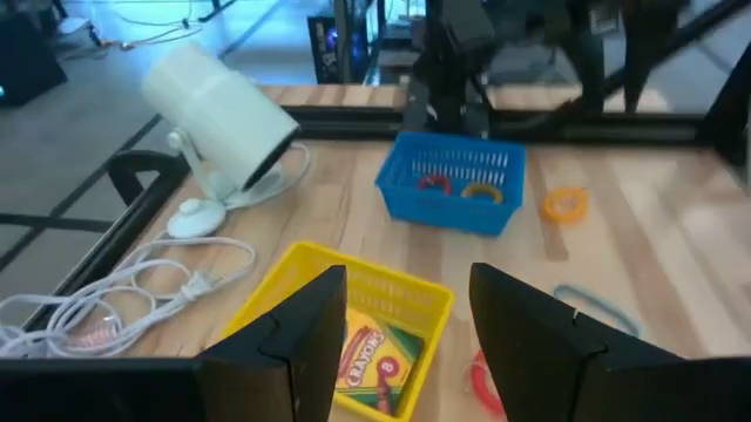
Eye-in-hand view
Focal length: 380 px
The blue bin at pixel (467,158) is the target; the vertical direction the yellow bin at pixel (394,297) needs to travel in the image is up.
The gripper lines up with the blue bin at pixel (467,158) by moving to the right.
